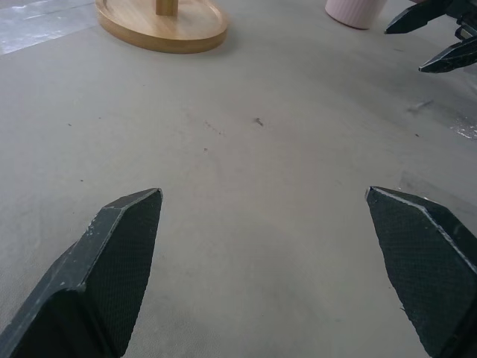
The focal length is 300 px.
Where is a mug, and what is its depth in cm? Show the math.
Location: (356, 11)
Edges: (329, 14), (378, 14)
Span in the image = 378 - 329 = 49 px
True span ≈ 6.2 cm
Depth = focal length · true span / span in the image = 300 · 6.2 / 49 = 38.0 cm
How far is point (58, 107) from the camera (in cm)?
17.3
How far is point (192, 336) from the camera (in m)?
0.113
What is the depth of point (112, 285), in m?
0.065
